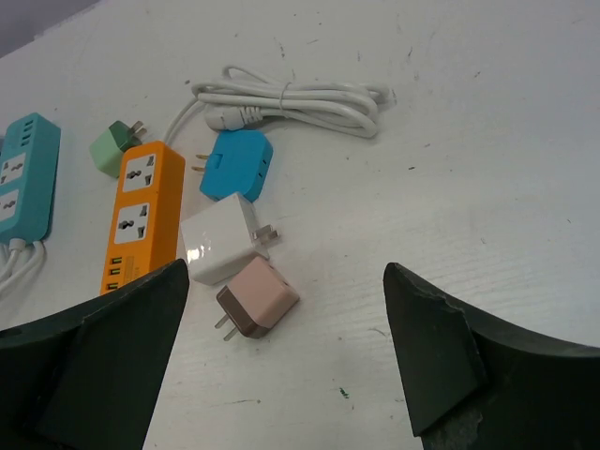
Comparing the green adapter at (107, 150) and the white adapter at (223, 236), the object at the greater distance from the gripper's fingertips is the green adapter.
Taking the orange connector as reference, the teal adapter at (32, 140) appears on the left side in the photo.
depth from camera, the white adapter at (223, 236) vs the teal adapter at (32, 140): closer
